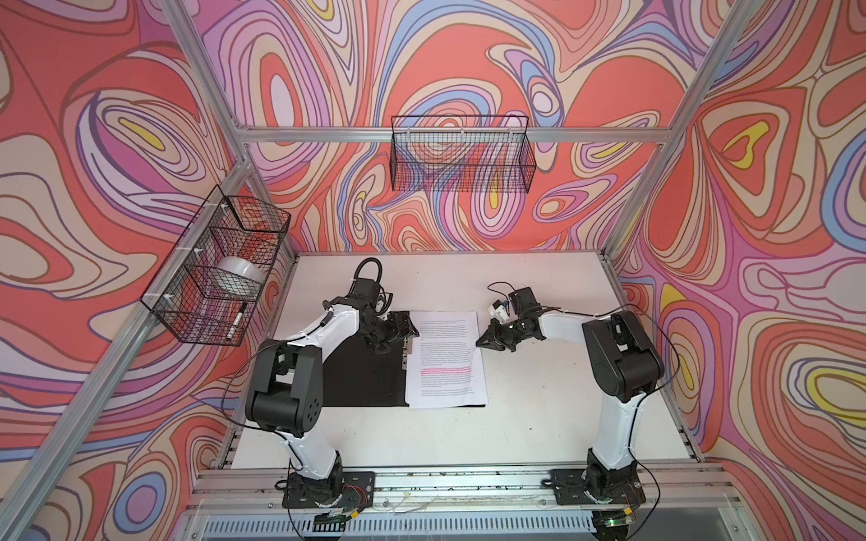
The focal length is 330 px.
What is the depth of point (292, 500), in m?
0.726
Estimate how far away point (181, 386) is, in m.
0.728
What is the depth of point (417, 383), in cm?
90.3
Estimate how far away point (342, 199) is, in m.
1.104
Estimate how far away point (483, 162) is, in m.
1.030
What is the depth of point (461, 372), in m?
0.926
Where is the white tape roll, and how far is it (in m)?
(235, 276), 0.708 m
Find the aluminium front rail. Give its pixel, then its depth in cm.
(228, 493), 75.4 cm
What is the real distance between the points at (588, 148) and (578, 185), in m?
0.118
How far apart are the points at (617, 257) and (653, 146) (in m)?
0.408
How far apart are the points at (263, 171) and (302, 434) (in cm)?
83.6
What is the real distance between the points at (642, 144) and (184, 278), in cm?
123.6
